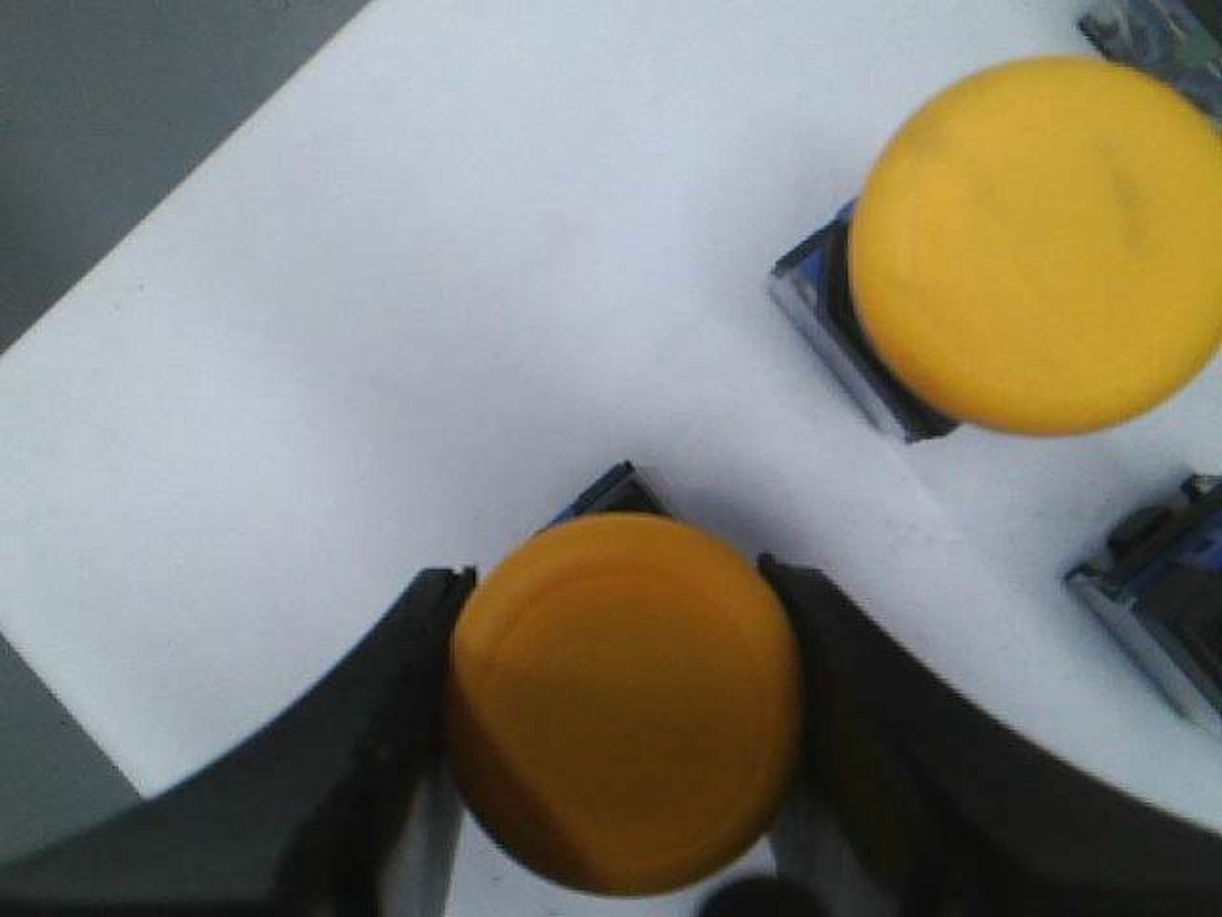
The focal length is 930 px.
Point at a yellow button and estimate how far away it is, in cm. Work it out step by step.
Position in the image: (1037, 230)
Endpoints: (1035, 60), (1035, 432)
Apparent span = 432 - 60 = 372 px
True span: about 3.7 cm
Depth = focal length * true span / apparent span = 930 * 3.7 / 372 = 9.2 cm
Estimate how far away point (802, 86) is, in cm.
16.7
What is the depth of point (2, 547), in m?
0.18
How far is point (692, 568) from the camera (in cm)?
9.9
